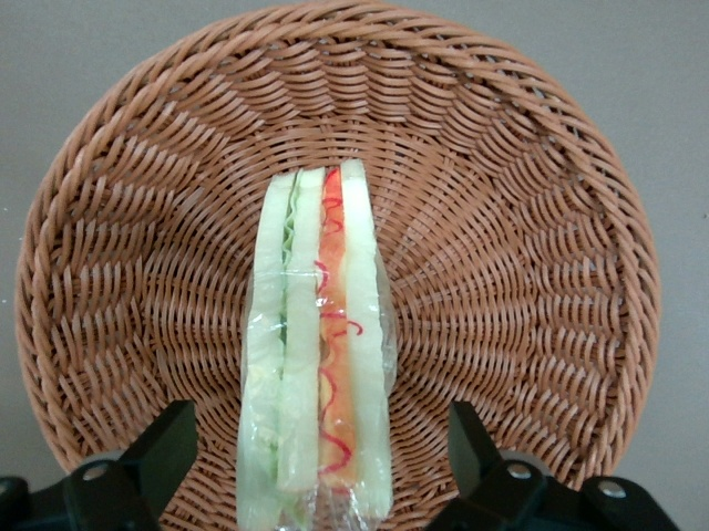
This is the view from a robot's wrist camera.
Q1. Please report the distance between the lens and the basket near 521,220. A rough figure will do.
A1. 23 cm

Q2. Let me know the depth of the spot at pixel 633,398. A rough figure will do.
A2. 20 cm

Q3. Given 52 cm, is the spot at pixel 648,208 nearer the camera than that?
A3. Yep

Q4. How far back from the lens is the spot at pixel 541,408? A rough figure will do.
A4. 23 cm

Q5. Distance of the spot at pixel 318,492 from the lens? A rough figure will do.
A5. 13 cm

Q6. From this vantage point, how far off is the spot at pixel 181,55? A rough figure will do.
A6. 17 cm

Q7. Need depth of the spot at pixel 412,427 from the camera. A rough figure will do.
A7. 25 cm

